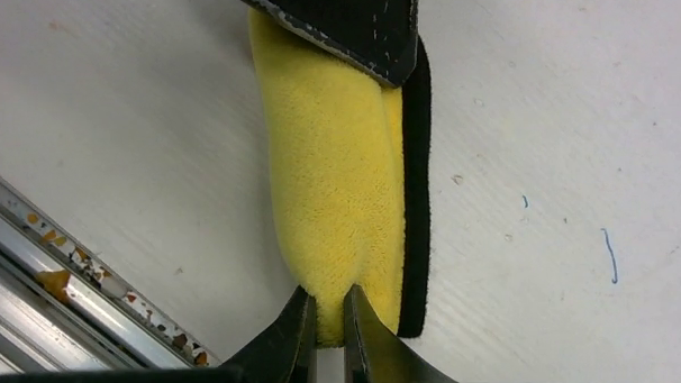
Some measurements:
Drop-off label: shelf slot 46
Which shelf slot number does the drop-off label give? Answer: The label gives shelf slot 46.
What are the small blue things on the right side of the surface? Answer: Small blue pen-like marks
Robot, is the yellow towel at (332, 170) under 3 cm from your finger tips? Reply YES or NO. Answer: NO
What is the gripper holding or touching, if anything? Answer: The gripper is pinching the end of a yellow cloth.
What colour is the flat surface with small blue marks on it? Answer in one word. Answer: White
